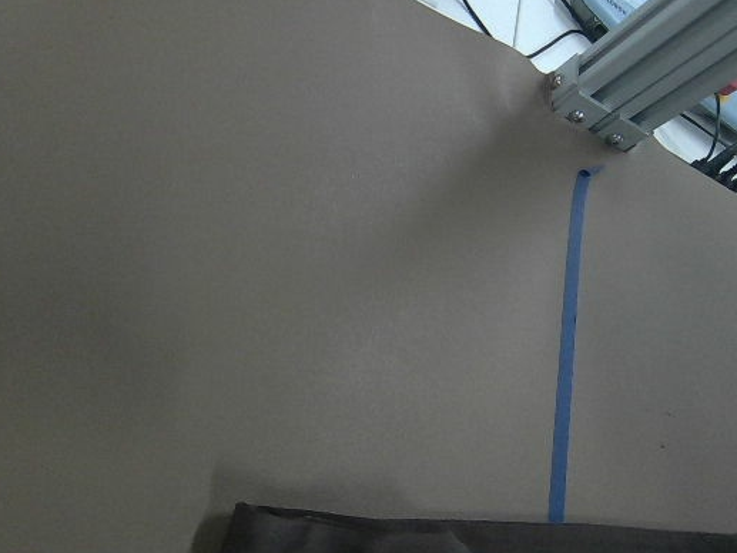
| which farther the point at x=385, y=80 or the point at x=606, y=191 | point at x=606, y=191 |
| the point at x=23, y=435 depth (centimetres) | 22.9 |
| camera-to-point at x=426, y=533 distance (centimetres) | 28.9 |
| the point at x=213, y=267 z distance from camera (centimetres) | 28.5 |
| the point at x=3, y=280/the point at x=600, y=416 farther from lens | point at x=600, y=416 |
